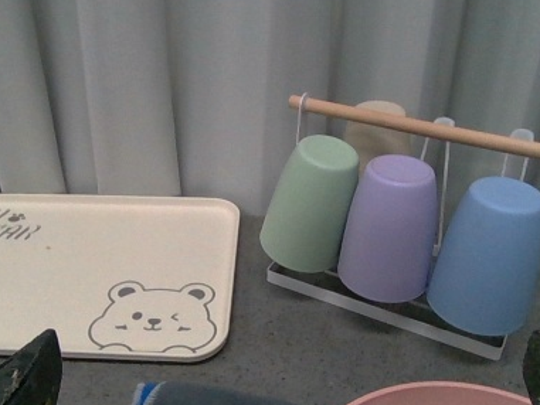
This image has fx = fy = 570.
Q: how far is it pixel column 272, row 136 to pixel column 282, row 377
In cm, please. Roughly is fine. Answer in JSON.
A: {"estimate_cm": 28}
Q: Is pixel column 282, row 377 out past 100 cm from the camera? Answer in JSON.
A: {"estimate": false}
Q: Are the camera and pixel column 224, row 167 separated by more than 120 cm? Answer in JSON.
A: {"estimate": false}
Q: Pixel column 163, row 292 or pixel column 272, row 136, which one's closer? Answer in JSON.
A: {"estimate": "pixel column 163, row 292"}
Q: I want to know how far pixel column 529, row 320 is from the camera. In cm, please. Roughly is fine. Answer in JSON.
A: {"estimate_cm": 55}
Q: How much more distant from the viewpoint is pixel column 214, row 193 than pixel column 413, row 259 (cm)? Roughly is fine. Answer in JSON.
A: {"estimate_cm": 26}
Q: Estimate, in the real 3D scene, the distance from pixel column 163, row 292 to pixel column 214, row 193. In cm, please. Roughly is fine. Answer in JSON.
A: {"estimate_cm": 19}
